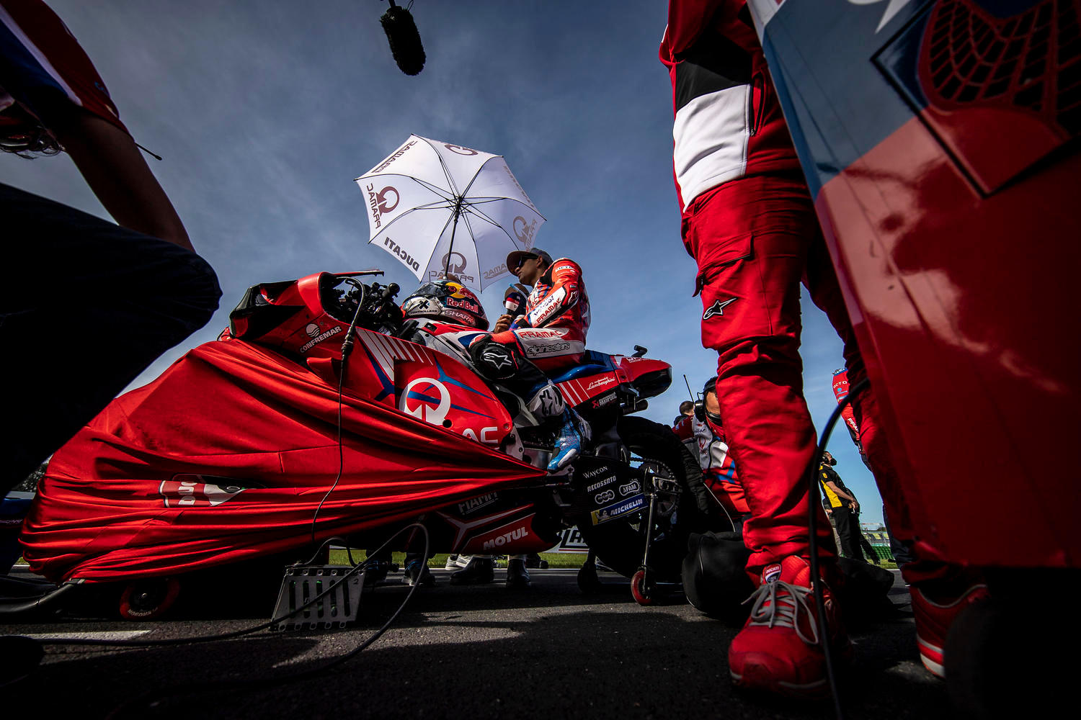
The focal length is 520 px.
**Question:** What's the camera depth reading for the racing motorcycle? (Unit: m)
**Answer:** 1.479 metres.

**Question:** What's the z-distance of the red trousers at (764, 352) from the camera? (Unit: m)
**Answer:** 0.995 metres.

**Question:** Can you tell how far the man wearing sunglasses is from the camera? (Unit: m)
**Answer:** 2.340 metres.

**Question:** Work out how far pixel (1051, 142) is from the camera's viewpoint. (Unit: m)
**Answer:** 0.513 metres.

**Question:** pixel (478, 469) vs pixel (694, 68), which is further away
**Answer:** Pixel (478, 469).

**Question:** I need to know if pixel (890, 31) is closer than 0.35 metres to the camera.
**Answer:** Nope.

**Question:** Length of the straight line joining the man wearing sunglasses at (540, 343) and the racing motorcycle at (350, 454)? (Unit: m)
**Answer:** 1.074 metres.

